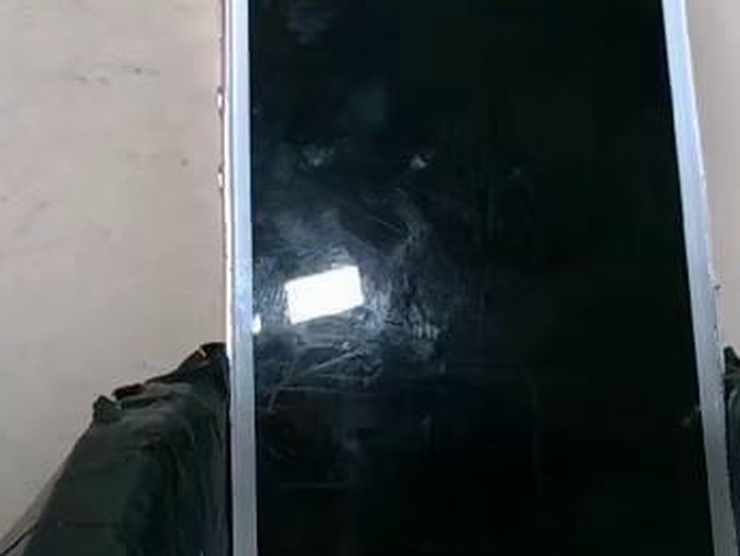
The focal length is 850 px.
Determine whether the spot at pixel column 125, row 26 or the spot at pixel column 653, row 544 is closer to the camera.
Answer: the spot at pixel column 653, row 544
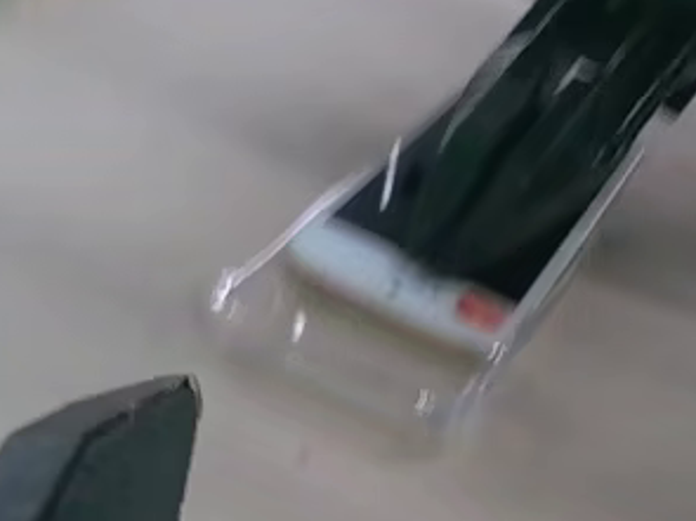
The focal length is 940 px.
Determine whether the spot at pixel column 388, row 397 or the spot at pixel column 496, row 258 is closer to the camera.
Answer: the spot at pixel column 388, row 397
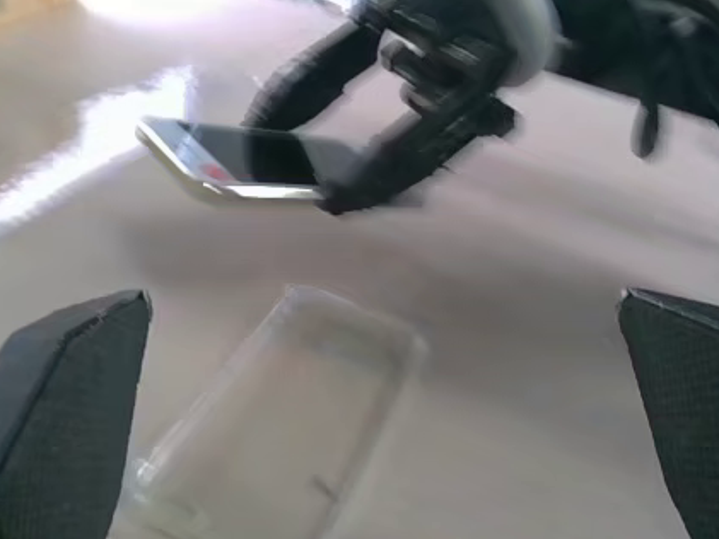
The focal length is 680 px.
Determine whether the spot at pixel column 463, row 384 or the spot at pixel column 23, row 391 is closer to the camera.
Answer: the spot at pixel column 23, row 391
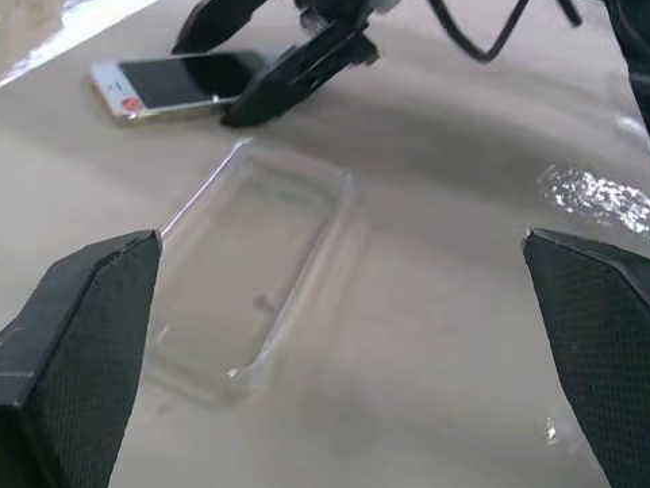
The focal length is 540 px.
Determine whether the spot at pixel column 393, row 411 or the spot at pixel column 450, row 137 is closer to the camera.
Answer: the spot at pixel column 393, row 411
